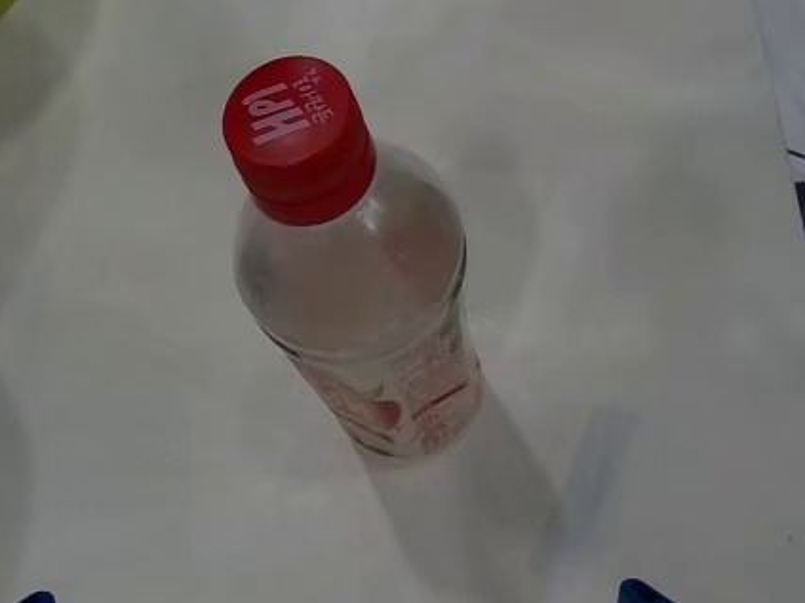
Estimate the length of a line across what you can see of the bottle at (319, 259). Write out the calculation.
Real size ≈ 6.5 cm
Endpoints: (237, 269), (466, 243)
Size in pixels = √((466 − 237)² + (269 − 243)²) = 230 px
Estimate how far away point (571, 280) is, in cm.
35.6
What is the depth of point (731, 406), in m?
0.323
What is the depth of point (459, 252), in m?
0.210
